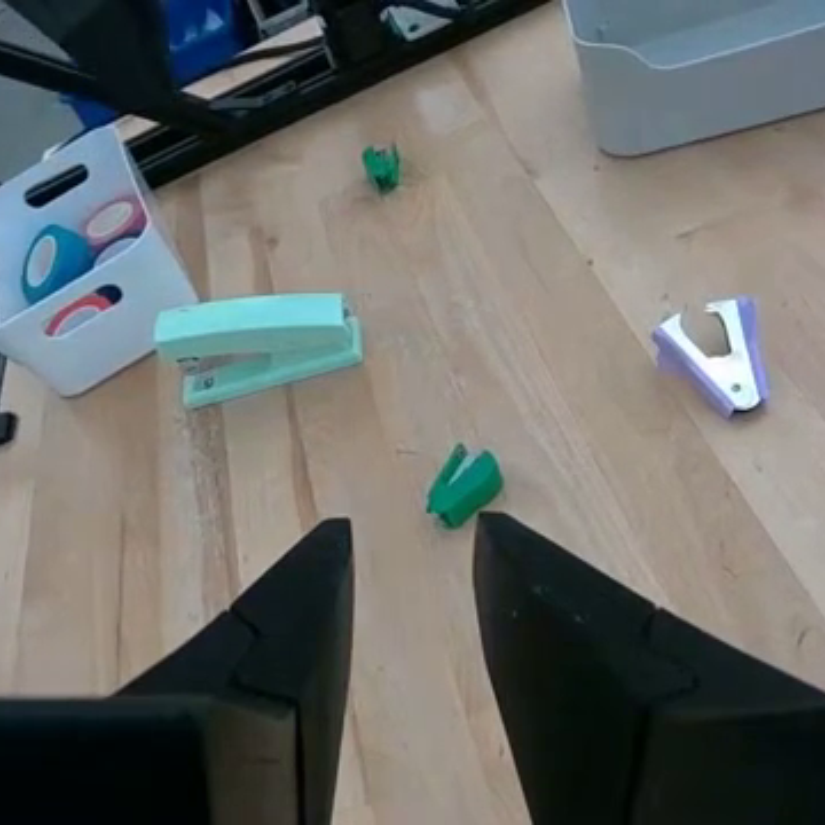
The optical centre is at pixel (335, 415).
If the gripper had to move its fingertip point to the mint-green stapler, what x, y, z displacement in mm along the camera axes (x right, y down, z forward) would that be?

[-56, -62, 320]

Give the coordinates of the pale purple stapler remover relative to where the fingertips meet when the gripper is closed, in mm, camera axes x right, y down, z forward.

[166, -37, 223]

